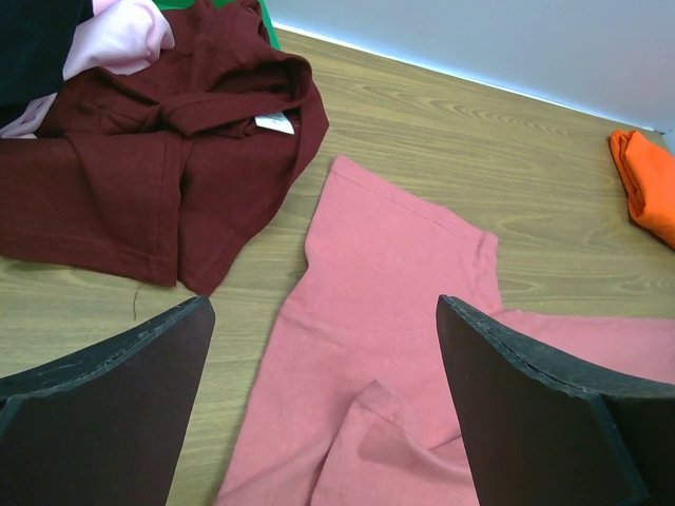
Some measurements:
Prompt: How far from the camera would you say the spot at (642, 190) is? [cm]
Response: 54.5 centimeters

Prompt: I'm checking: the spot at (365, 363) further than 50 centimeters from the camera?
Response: no

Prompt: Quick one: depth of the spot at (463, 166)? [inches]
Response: 18.8 inches

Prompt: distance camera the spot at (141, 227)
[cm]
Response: 26.6 centimeters

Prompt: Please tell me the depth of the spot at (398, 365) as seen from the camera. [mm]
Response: 334 millimeters

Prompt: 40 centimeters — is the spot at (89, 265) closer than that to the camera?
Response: yes

